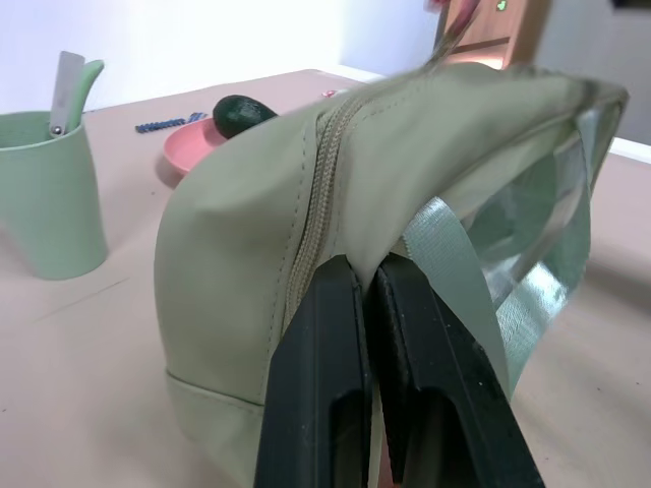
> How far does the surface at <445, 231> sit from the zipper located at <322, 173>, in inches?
About 1.4 inches.
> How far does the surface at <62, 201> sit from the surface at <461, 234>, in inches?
About 10.1 inches.
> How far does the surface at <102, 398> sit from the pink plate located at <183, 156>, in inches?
About 12.2 inches.
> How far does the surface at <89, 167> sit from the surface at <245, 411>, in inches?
About 8.7 inches.
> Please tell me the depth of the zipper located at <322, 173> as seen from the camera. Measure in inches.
About 4.1 inches.
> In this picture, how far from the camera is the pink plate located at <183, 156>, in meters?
About 0.458 meters.
